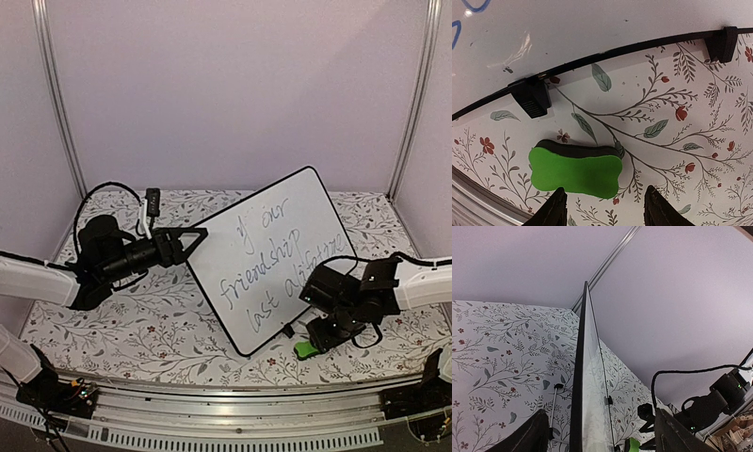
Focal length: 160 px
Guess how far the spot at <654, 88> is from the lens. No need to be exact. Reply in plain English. Approximately 12 centimetres.
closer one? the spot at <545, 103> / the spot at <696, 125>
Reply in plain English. Pretty sure it's the spot at <545, 103>.
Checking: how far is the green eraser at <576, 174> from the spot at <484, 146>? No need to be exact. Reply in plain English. Approximately 10 centimetres.
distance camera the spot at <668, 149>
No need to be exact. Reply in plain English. The camera is 13 centimetres from the spot at <668, 149>.
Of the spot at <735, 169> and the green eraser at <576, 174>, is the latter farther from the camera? no
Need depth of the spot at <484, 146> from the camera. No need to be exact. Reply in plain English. The depth is 12 centimetres.
